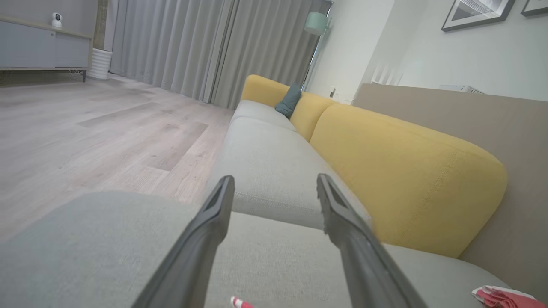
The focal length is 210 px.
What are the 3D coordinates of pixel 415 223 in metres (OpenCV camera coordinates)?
(0.442, 0.189, 0.645)

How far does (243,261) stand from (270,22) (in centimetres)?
370.8

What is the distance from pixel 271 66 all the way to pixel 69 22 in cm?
256.8

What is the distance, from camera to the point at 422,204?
62.8 centimetres

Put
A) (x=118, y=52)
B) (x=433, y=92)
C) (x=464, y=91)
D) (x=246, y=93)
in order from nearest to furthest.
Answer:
(x=464, y=91)
(x=433, y=92)
(x=246, y=93)
(x=118, y=52)

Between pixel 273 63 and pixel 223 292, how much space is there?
3644 millimetres

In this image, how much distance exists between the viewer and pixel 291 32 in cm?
328.4

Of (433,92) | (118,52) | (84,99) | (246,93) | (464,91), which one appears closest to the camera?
(464,91)

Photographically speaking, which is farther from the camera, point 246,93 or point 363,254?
point 246,93

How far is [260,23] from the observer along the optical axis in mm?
3192

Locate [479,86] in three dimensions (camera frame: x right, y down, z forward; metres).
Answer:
(1.100, -0.414, 1.069)

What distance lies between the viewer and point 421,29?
159.7 centimetres

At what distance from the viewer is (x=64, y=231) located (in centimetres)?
28.3

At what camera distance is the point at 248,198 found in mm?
593

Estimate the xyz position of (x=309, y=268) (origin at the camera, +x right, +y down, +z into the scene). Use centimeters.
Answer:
(6.0, 17.7, 34.8)

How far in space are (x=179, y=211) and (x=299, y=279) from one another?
0.818 feet

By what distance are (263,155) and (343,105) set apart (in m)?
0.855

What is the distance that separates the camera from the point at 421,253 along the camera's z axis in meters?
0.556

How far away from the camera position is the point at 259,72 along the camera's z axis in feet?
11.334

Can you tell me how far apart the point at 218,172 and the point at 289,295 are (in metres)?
0.472

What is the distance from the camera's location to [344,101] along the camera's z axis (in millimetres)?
1967

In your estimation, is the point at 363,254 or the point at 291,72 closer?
the point at 363,254

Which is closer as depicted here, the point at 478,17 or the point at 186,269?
the point at 186,269
